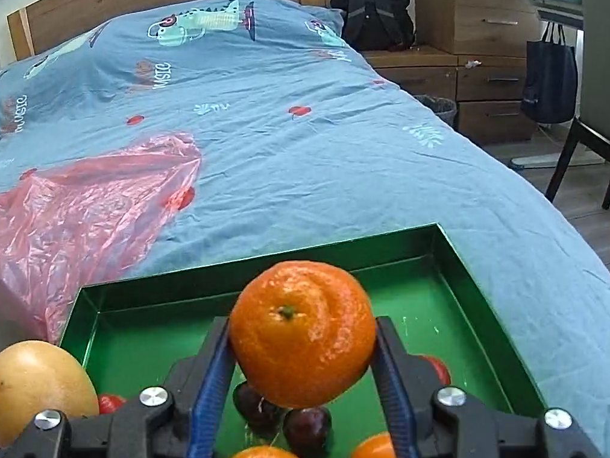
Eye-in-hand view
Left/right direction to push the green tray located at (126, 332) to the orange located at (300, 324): right.
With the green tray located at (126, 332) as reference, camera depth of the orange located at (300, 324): closer.
